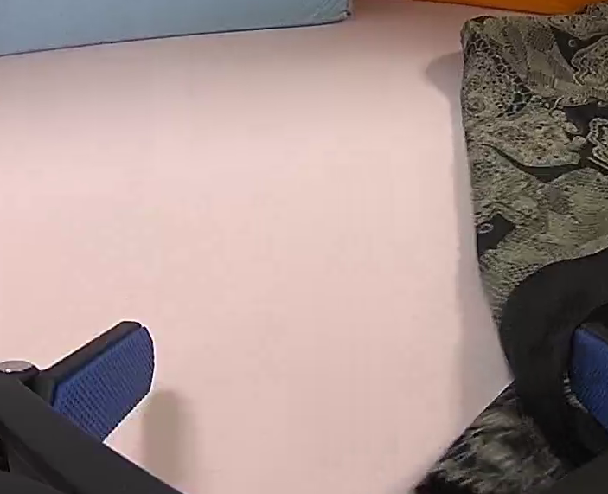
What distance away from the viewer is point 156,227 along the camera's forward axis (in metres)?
0.217

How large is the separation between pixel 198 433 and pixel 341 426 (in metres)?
0.036

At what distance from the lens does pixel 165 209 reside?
0.225m

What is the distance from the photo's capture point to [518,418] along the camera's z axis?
14.8 cm

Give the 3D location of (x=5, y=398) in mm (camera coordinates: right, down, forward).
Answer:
(-45, 24, 89)

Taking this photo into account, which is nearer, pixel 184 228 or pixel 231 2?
pixel 184 228

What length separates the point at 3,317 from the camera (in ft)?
0.597

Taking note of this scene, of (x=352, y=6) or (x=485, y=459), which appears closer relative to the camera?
(x=485, y=459)

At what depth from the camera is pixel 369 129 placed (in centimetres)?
26.7

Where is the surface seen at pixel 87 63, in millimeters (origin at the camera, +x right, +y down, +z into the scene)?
(-113, -92, 312)

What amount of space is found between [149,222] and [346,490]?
117 millimetres

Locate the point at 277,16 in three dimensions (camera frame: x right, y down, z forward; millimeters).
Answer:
(-16, -126, 341)

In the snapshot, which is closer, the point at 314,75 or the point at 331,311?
the point at 331,311

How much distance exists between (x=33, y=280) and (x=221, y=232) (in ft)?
0.214

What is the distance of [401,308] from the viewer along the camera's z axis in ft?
0.627

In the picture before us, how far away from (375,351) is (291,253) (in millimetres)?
47

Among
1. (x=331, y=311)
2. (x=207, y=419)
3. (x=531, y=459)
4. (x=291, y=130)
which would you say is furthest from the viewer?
(x=291, y=130)

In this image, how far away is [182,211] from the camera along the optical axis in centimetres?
22.4

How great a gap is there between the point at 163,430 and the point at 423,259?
9.9cm

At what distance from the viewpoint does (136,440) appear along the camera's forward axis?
0.154 metres

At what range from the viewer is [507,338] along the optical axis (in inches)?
6.77

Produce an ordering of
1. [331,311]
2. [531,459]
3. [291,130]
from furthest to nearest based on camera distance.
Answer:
[291,130], [331,311], [531,459]

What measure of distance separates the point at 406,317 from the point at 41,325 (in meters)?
0.108
